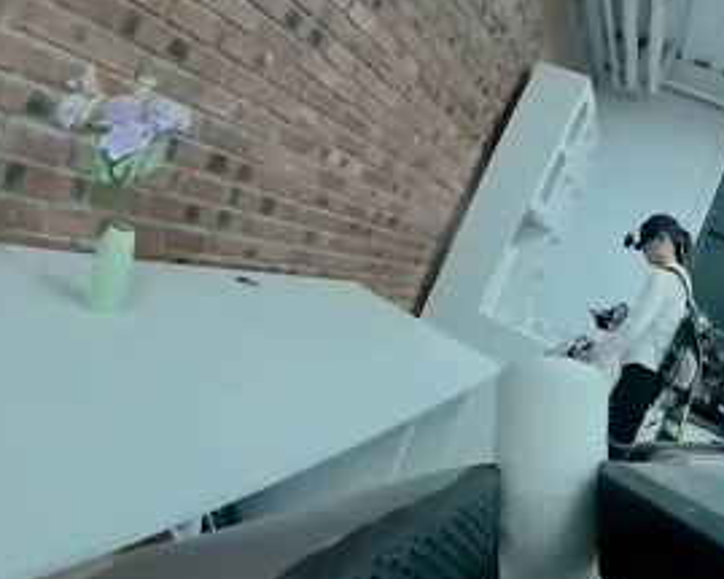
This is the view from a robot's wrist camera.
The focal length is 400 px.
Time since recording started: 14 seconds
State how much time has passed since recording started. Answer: 14 seconds
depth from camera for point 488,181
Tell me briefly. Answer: It's roughly 183 cm from the lens.
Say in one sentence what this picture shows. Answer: A tilted view of a room shows a vase of purple flowers on a white table by a brick wall, with a person in a black cap standing in the background.
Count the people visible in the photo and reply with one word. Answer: One
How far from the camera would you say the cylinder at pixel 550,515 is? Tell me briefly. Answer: Its depth is about 9 cm.
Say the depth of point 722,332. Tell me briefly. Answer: Around 230 cm.
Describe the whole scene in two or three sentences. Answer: The view is tilted, with a white table on the left holding a pale green vase of purple flowers in front of a brick wall. On the right, a person wearing a black cap, a light top and dark trousers stands near a white shelving unit. Dark and pale parts of what looks like the gripper or its mount fill the bottom edge.
